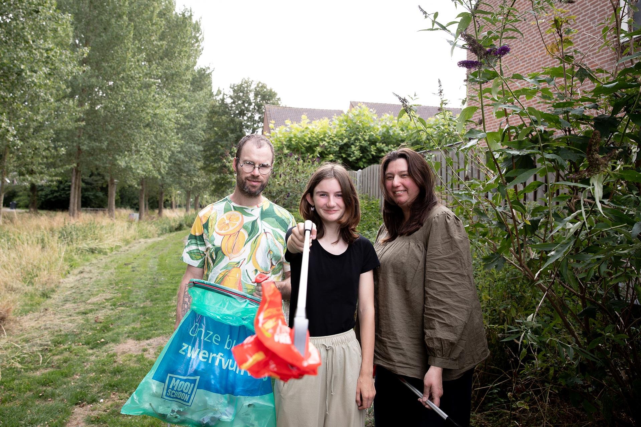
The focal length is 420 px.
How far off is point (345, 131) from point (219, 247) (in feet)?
26.0

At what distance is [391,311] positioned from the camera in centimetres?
204

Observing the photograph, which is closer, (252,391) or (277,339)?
(277,339)

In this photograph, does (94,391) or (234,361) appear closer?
(234,361)

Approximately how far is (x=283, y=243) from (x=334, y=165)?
649 millimetres

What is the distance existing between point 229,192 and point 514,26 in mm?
14910

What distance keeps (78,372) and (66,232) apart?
35.0ft

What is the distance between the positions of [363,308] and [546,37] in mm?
6958

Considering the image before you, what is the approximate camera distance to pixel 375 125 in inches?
385

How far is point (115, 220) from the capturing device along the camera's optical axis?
20.1 m

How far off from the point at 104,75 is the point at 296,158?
12.0 metres

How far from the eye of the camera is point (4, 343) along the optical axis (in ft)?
18.5

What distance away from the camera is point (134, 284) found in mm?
9680

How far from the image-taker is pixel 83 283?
9547 millimetres

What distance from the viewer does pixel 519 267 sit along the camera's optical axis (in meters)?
2.11

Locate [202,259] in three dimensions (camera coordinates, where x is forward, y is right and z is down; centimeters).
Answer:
(249, -69, 27)

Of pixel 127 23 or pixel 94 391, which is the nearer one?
pixel 94 391

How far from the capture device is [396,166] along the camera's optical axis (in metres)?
2.15

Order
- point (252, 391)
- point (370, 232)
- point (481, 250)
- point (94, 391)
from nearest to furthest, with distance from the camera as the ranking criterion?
point (252, 391) → point (481, 250) → point (94, 391) → point (370, 232)

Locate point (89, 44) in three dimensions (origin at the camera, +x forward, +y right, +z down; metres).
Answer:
(17.44, -9.53, -6.96)

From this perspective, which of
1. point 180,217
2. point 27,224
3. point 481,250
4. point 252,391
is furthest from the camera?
point 180,217

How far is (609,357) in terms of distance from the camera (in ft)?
6.30

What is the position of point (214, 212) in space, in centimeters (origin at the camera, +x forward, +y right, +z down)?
(250, -63, -1)
